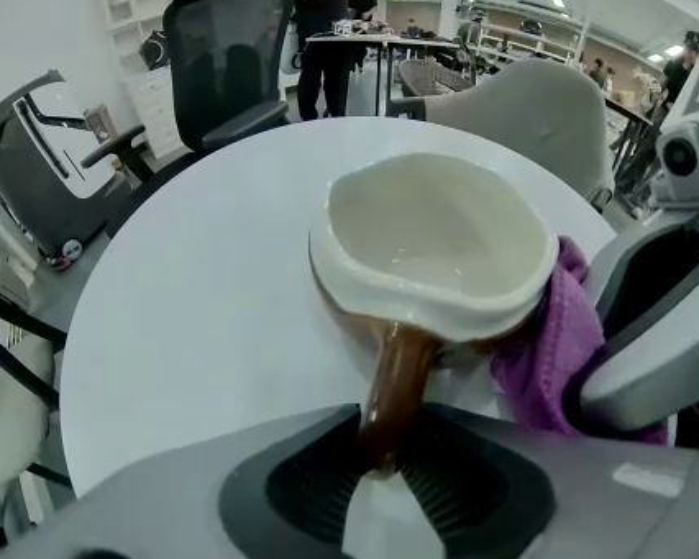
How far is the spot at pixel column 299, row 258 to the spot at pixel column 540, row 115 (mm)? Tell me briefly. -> It's about 648 millimeters.
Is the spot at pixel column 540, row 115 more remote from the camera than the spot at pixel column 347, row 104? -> No.
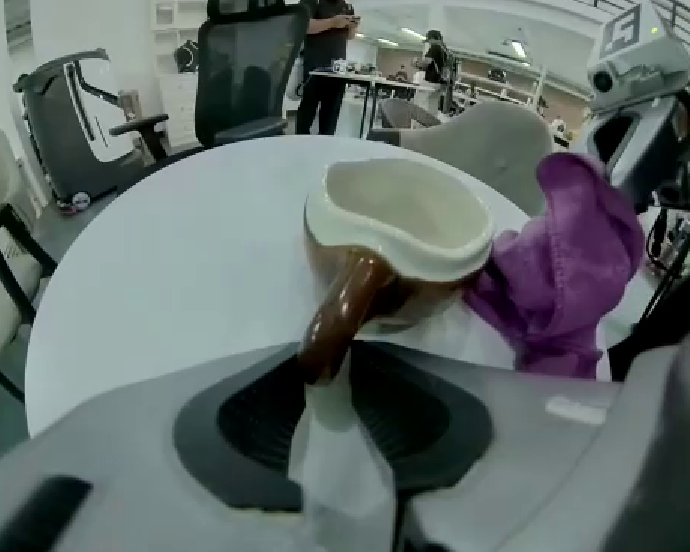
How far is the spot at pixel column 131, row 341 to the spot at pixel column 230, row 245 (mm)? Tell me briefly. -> It's about 99 millimeters.
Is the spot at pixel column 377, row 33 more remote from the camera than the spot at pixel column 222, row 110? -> Yes.
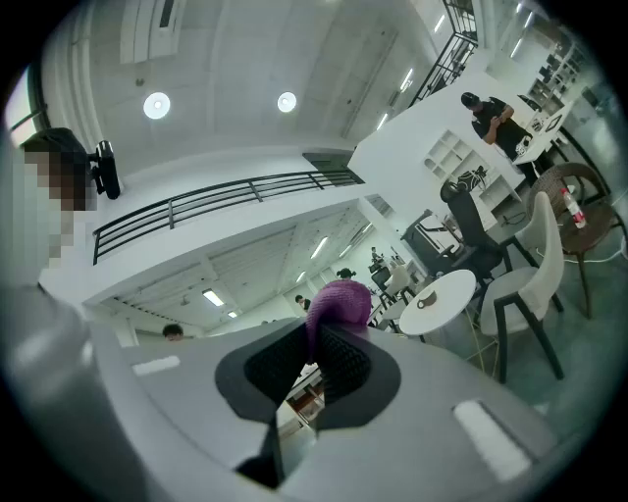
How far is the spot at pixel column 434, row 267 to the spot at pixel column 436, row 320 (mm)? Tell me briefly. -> It's about 2275 millimeters.
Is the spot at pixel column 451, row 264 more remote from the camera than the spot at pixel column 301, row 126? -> No.
